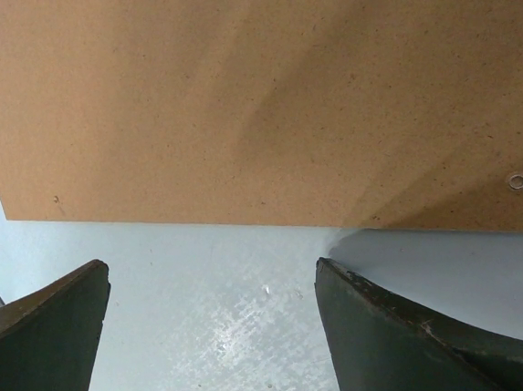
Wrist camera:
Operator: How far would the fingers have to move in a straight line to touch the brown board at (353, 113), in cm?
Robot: about 7.3cm
